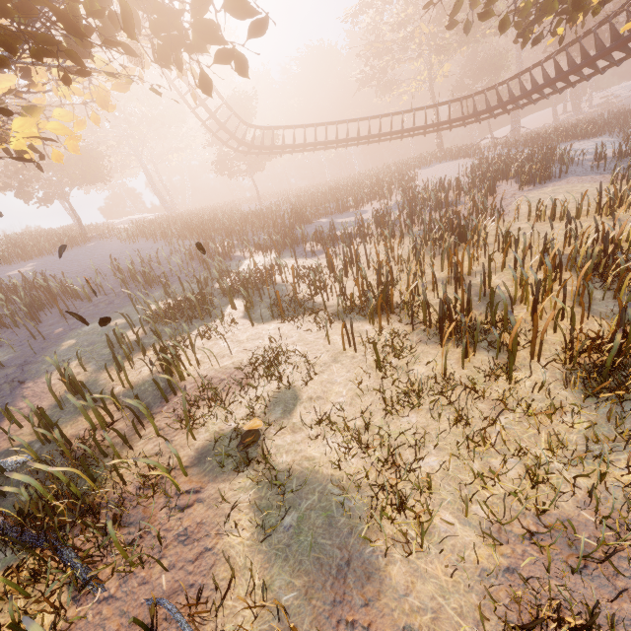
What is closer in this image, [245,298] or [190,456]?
[190,456]

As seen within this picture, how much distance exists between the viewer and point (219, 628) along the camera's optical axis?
3336 millimetres

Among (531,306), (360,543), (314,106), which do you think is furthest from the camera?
(314,106)

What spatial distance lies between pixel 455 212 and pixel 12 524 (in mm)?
14973

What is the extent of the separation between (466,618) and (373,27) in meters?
55.8

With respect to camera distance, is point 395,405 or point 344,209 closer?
point 395,405

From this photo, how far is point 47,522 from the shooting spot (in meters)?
4.58

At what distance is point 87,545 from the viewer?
14.6ft

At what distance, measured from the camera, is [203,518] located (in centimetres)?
451

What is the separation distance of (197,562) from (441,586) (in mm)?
2903

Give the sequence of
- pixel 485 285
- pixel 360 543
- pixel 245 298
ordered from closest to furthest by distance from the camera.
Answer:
pixel 360 543
pixel 485 285
pixel 245 298

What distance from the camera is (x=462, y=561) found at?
3441 mm

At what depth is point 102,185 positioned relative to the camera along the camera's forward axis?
2557 inches

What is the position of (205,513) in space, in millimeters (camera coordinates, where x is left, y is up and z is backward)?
(1592, -2864, -4570)

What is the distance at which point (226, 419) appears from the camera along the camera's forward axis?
627cm

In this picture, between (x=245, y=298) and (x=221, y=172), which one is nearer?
(x=245, y=298)

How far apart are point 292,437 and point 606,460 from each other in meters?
4.44

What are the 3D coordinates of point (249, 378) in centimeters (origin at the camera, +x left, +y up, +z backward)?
(152, -145, -731)

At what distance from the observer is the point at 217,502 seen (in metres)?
4.69

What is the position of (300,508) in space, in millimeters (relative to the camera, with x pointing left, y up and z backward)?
(211, -2666, -4363)

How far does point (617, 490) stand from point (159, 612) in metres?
5.53

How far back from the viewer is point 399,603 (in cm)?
323

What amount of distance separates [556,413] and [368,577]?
12.1ft
